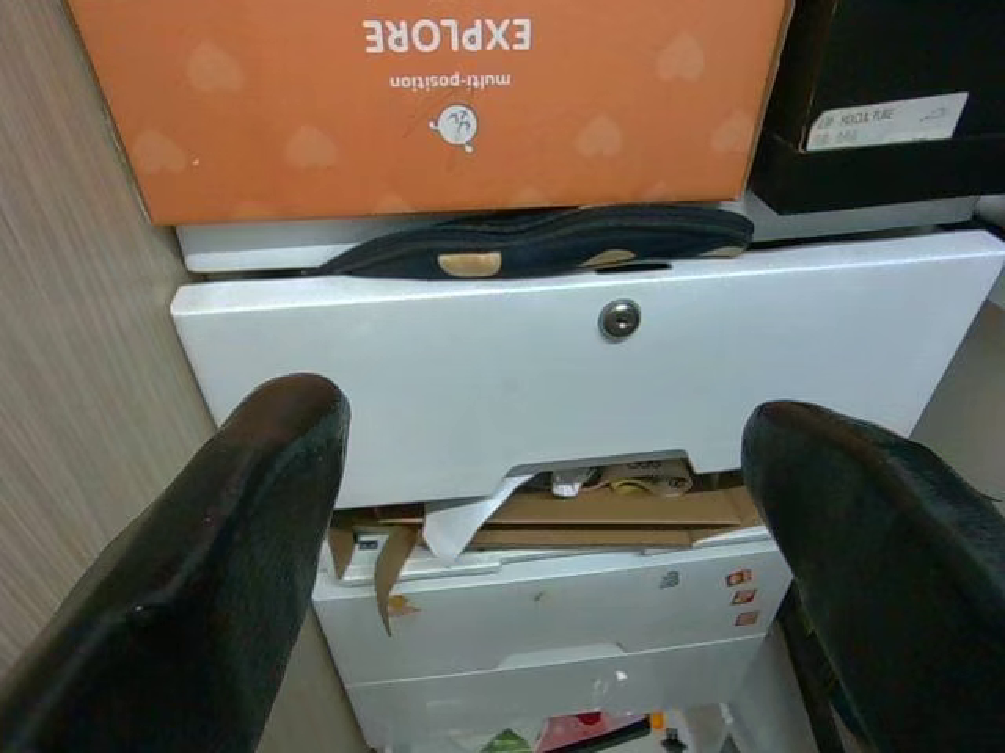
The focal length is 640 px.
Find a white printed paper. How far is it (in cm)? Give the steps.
Location: (927, 118)
Edge pixels: (809, 134), (960, 114)
Apparent size = sqrt((960 - 809)^2 + (134 - 114)^2) = 152 px
Actual size: about 6.5 cm
Distance from the camera = focal length * actual size / apparent size = 640 * 6.5 / 152 = 27.4 cm
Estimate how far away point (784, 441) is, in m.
0.094
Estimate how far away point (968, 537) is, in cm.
6.2
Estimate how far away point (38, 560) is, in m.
0.220
